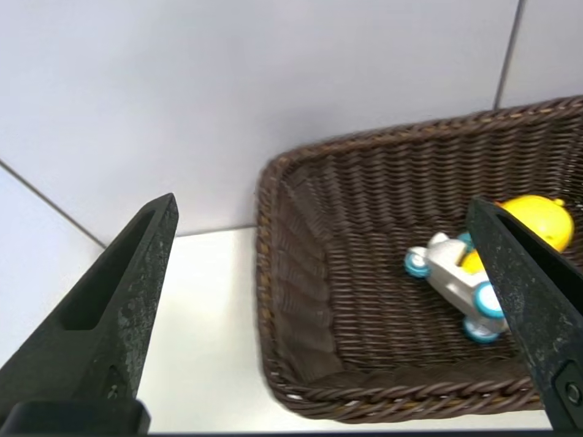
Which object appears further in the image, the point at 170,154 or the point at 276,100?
the point at 170,154

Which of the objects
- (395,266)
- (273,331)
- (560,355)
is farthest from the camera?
(395,266)

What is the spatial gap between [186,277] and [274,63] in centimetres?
24.1

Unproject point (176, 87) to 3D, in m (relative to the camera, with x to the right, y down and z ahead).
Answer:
(-0.081, -0.092, 0.278)

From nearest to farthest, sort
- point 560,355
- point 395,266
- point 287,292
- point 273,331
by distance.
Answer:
point 560,355 → point 273,331 → point 287,292 → point 395,266

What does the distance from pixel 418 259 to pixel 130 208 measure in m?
0.28

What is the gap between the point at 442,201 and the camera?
344 mm

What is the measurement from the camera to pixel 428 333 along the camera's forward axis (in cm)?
31.4

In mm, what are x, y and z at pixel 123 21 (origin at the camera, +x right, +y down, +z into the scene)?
(-101, -119, 238)

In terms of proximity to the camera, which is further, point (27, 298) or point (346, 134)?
point (27, 298)

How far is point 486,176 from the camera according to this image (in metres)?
0.32

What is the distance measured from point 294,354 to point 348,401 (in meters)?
0.05

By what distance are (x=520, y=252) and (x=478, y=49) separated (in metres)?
0.21

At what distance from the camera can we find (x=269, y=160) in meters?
0.34

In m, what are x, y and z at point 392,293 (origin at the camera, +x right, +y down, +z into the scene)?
(0.086, 0.065, 0.339)

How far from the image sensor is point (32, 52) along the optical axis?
25.4 centimetres

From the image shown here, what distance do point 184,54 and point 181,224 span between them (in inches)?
8.19

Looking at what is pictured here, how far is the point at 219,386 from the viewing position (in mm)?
338

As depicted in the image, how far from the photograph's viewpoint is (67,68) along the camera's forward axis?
10.39 inches

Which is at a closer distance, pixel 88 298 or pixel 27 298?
pixel 88 298

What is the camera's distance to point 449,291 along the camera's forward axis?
0.28 m

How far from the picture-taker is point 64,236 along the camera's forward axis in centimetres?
40.5

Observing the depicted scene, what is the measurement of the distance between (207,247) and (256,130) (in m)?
0.16
